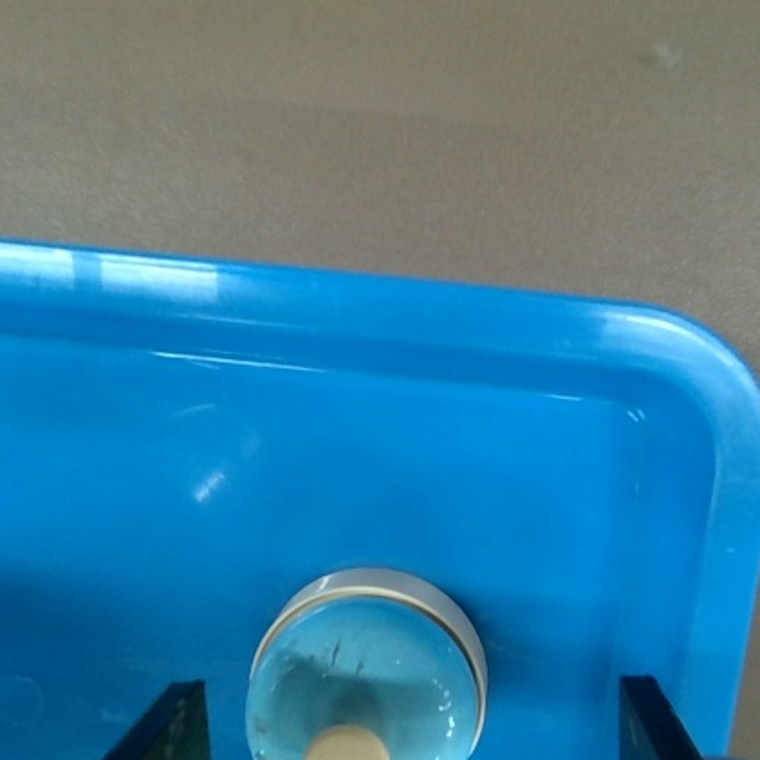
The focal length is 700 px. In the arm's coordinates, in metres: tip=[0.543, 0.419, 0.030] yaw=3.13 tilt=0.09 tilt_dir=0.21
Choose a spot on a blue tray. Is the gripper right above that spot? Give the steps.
Blue tray: pixel (132, 446)
Spot straight below the gripper: (413, 688)
Error right in the image ≈ -0.080 m
Error up in the image ≈ 0.054 m
Image right, in the arm's axes = (cos(yaw), sin(yaw)) = (cos(3.13), sin(3.13)) = (-1.000, 0.012)
Image up, in the arm's axes = (-sin(yaw), cos(yaw)) = (-0.012, -1.000)
Move = error right × image right + error up × image up = -0.080 × (-1.000, 0.012) + 0.054 × (-0.012, -1.000) = (0.079, -0.055) m
Goal = tip + move = (0.543, 0.419) + (0.079, -0.055) = (0.622, 0.364) m
Length of the move = √(0.079² + (-0.055)²) = 0.096 m
Lined up (within 0.02 m)? 0.096 ≥ 0.02, so no
